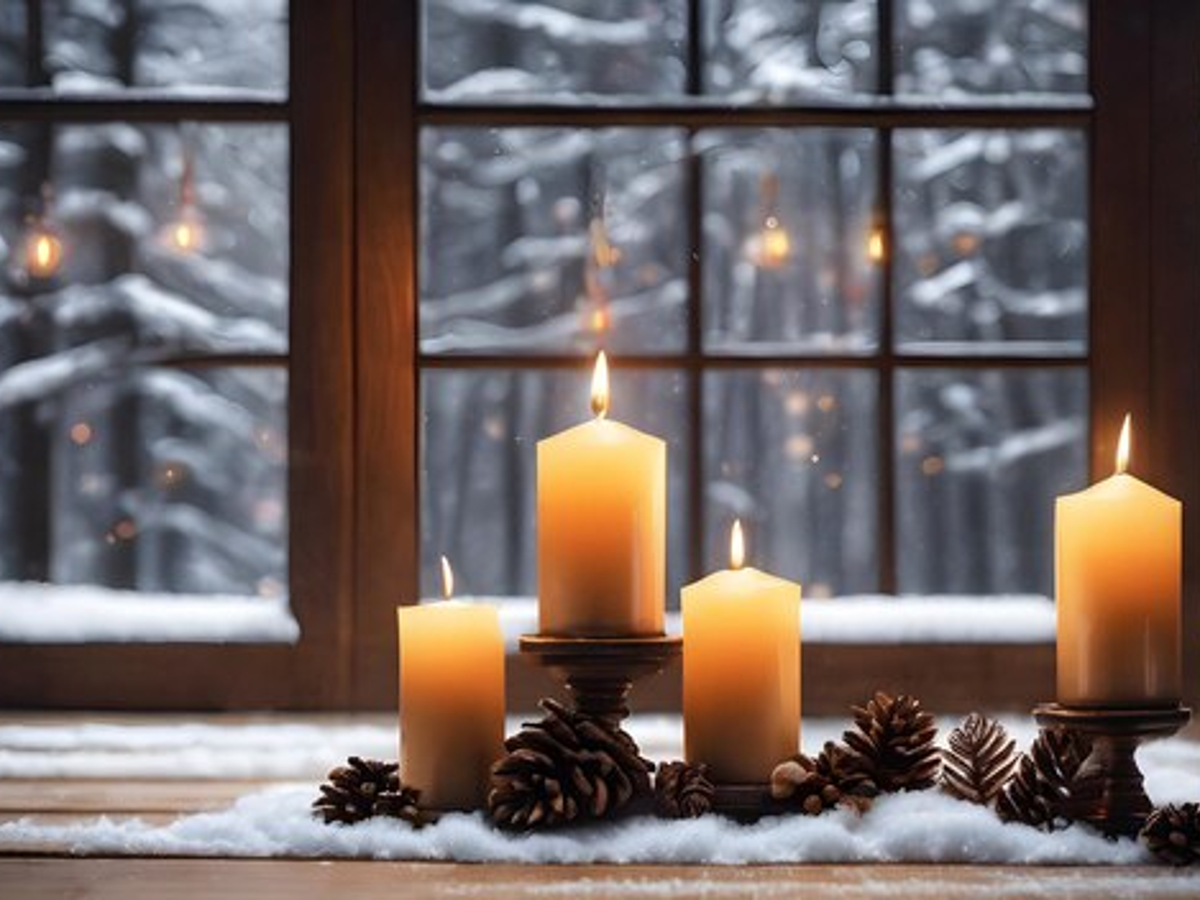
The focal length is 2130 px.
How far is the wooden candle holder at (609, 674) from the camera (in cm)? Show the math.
Endpoints: (519, 650), (680, 654)
Actual size ≈ 12.3 cm
Size in the image = √((680 - 519)² + (654 - 650)²) = 161 px
Depth = focal length × actual size / size in the image = 2130 × 12.3 / 161 = 162.7 cm
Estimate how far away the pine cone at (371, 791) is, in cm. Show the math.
Endpoints: (312, 807), (426, 810)
Actual size ≈ 8.7 cm
Size in the image = √((426 - 312)² + (810 - 807)²) = 114 px
Depth = focal length × actual size / size in the image = 2130 × 8.7 / 114 = 162.6 cm
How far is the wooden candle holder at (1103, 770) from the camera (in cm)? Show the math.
Endpoints: (1035, 718), (1190, 718)
Actual size ≈ 11.5 cm
Size in the image = 1190 - 1035 = 155 px
Depth = focal length × actual size / size in the image = 2130 × 11.5 / 155 = 158.0 cm
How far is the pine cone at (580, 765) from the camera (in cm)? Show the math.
Endpoints: (492, 768), (654, 767)
Actual size ≈ 12.0 cm
Size in the image = √((654 - 492)² + (768 - 767)²) = 162 px
Depth = focal length × actual size / size in the image = 2130 × 12.0 / 162 = 157.8 cm
